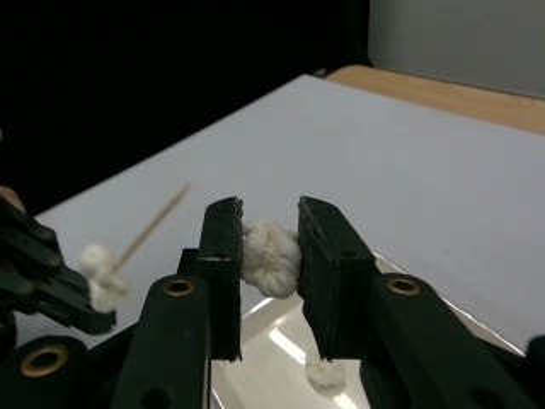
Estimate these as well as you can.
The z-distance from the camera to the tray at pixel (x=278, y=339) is 259 mm.
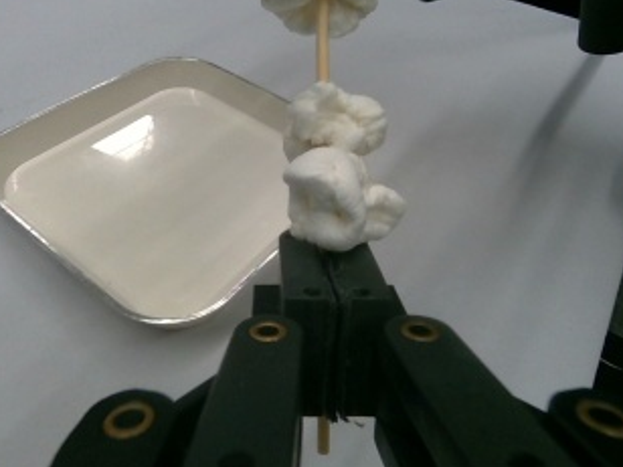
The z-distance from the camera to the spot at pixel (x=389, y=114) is 293 mm.
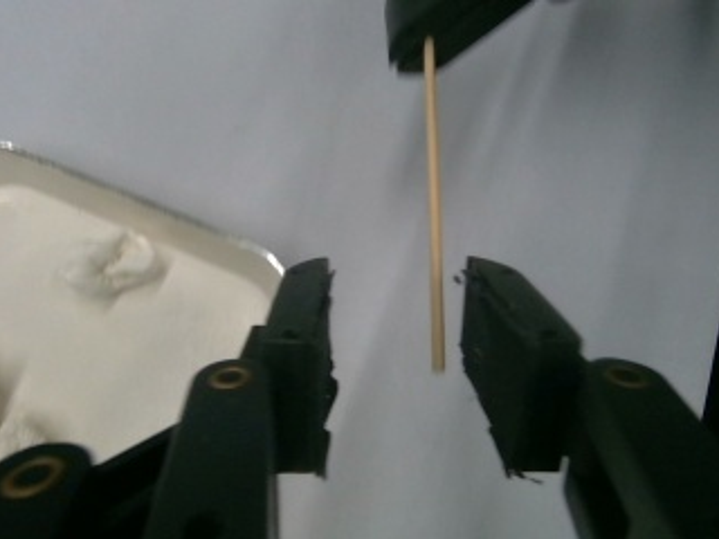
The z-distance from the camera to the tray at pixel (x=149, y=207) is 160 mm.
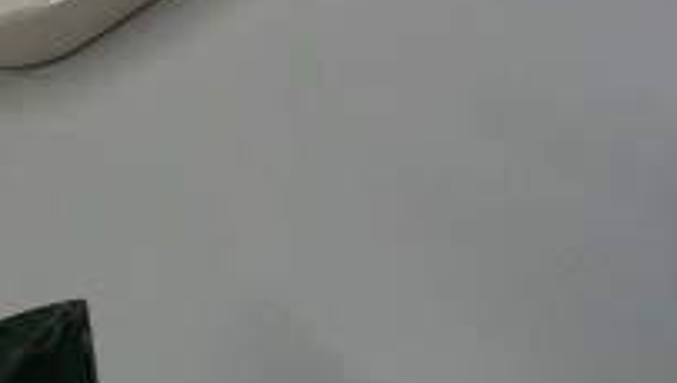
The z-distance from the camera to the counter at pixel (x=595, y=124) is 152 mm.
